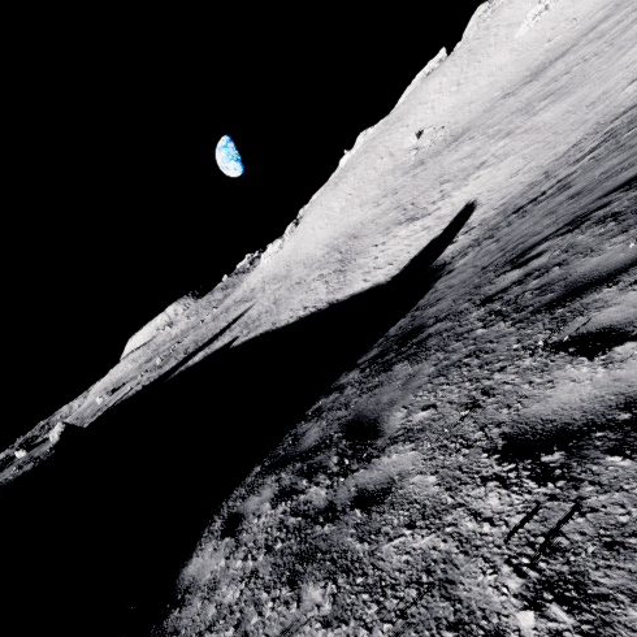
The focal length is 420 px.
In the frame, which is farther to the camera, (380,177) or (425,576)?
(380,177)

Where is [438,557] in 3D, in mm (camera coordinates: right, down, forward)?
(664, 1319, 2214)

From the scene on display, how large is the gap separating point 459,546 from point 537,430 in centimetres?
90

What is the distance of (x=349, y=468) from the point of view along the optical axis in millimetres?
3965

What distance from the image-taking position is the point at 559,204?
10860 millimetres

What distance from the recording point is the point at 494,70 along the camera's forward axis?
6104 cm

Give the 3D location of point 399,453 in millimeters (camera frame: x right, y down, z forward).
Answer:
(706, 1175, 3547)

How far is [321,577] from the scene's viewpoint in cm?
271

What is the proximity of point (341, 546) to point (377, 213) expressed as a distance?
178 feet

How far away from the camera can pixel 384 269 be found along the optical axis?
3593 centimetres

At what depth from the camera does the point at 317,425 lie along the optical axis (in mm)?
6365

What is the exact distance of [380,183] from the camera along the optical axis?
66090 mm

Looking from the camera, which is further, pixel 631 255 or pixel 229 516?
pixel 229 516

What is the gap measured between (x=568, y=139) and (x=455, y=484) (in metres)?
27.3

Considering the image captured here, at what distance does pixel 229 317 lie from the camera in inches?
3061

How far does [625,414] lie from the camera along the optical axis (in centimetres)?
224

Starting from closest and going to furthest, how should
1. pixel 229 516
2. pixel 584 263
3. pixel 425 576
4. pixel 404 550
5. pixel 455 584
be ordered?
pixel 455 584 < pixel 425 576 < pixel 404 550 < pixel 584 263 < pixel 229 516

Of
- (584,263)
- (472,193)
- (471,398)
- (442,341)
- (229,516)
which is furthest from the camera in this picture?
(472,193)

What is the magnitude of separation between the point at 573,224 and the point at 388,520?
240 inches

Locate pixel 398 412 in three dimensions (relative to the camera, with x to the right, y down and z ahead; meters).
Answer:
(0.84, 1.00, 4.33)

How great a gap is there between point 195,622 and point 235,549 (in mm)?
816

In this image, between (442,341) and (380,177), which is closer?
(442,341)

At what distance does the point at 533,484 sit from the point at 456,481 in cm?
55
